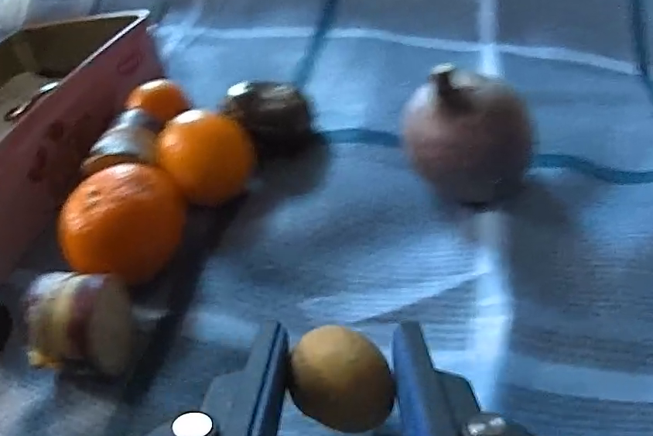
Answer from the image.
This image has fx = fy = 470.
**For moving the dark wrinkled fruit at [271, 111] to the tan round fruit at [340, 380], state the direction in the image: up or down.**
down

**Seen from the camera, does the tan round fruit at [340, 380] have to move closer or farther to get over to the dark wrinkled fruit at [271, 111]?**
farther

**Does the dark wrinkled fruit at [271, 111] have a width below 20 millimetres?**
no

